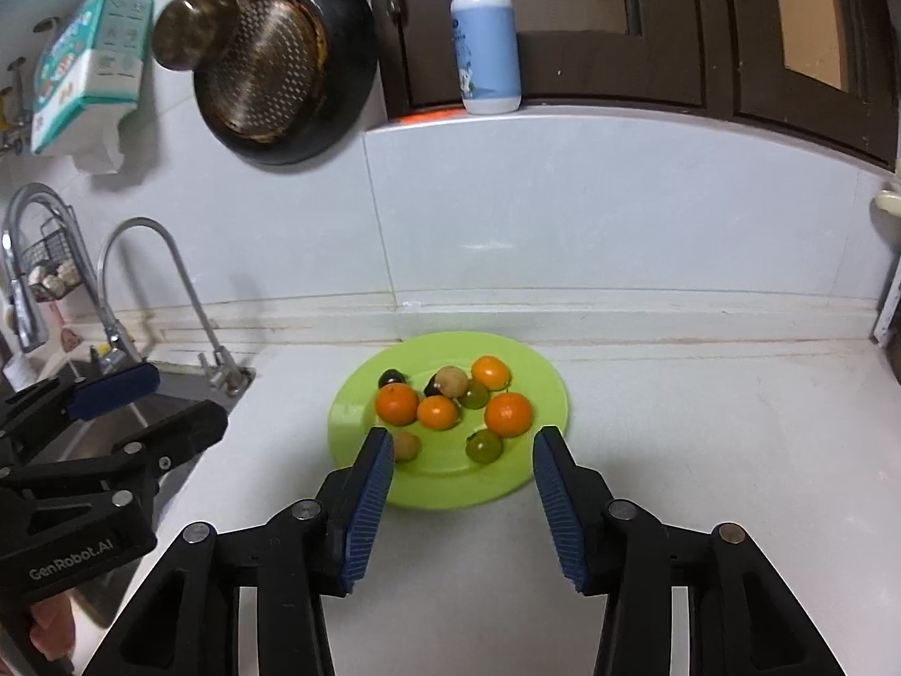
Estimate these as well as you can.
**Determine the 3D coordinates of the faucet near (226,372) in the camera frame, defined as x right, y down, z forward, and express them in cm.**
(-29.8, 4.8, 41.8)

